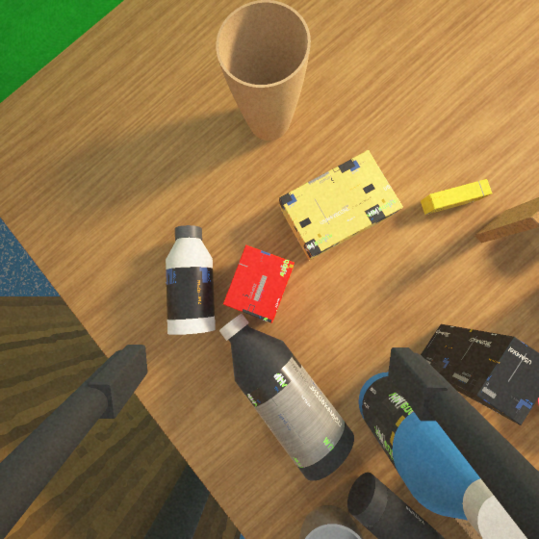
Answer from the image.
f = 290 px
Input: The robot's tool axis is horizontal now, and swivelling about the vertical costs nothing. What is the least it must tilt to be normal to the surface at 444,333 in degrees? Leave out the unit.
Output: 0
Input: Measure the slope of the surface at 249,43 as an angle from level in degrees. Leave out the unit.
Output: 83
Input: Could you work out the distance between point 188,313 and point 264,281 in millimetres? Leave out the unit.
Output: 85
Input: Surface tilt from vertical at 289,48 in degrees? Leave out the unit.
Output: 7
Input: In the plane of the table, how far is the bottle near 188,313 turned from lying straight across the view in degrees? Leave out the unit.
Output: 87
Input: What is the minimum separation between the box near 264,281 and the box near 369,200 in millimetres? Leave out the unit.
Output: 21
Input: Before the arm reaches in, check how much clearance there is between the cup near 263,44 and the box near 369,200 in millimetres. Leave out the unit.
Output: 71
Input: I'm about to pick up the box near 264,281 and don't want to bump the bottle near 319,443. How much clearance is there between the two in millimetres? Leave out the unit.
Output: 4
